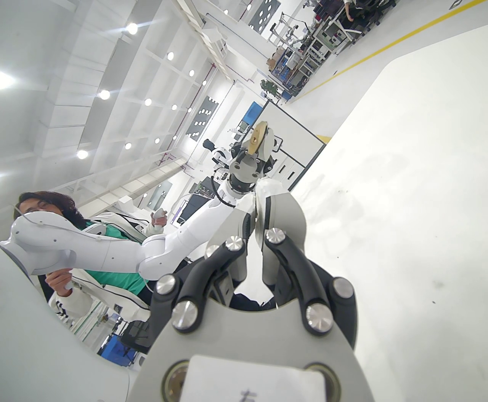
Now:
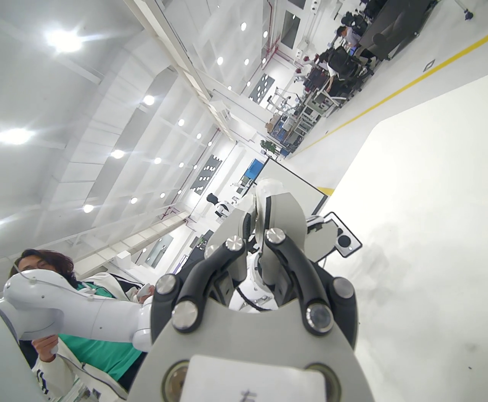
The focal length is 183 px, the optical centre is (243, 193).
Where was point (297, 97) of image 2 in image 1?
[306, 27]
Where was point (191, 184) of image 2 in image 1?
[186, 129]
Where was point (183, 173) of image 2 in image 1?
[177, 117]
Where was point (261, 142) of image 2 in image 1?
[261, 82]
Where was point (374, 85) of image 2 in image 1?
[394, 19]
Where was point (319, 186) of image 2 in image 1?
[319, 134]
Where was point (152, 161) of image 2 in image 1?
[143, 103]
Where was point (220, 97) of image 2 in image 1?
[214, 23]
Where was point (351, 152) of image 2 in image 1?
[357, 98]
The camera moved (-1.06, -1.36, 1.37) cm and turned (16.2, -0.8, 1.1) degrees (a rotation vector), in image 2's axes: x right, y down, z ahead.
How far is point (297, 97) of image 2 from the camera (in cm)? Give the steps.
In image 1: (306, 27)
Lens distortion: too large to triangulate
Depth ≈ 605.3 cm
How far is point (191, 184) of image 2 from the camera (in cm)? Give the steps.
In image 1: (186, 129)
Lens distortion: small
With the camera's turn undone = (186, 129) rotated by (-16.2, 0.8, -1.1) degrees = (191, 184)
Disparity in x = 191 - 191 = 0 px, too small to triangulate
Depth ≈ 645.8 cm
